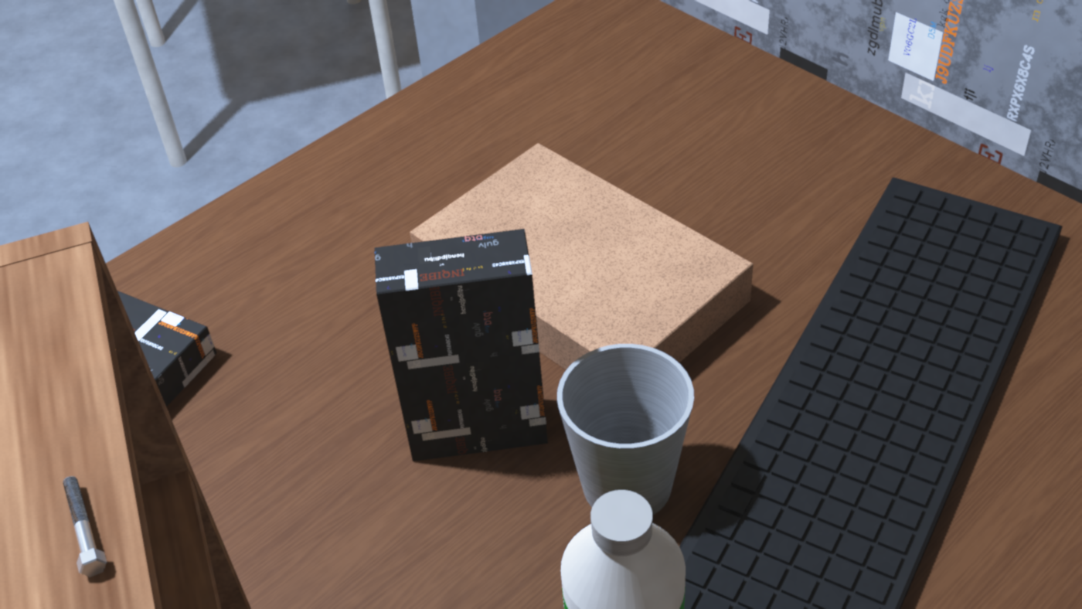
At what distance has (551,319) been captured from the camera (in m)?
0.876

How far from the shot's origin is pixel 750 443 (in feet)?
2.697

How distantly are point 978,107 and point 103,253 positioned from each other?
1.442 m

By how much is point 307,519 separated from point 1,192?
5.078 ft

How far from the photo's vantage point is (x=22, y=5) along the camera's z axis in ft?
8.347

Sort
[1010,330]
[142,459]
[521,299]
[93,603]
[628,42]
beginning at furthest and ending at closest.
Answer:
[628,42]
[1010,330]
[521,299]
[142,459]
[93,603]

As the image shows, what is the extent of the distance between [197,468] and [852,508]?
426 mm

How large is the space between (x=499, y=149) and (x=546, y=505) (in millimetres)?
366

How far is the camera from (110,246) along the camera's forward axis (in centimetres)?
201.8

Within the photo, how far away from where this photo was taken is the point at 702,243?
920 millimetres

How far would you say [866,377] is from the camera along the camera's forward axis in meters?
0.851

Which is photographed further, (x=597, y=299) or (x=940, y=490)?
(x=597, y=299)

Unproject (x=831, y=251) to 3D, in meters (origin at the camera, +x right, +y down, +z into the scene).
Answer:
(0.218, -0.040, 0.962)

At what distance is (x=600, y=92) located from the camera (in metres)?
1.119

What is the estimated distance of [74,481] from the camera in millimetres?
434

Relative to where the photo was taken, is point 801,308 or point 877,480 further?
point 801,308

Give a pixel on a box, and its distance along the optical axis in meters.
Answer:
(463, 342), 0.771 meters

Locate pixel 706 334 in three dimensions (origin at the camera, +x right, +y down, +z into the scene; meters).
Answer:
(0.116, 0.021, 0.902)

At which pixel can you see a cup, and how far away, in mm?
(626, 413), 817 mm
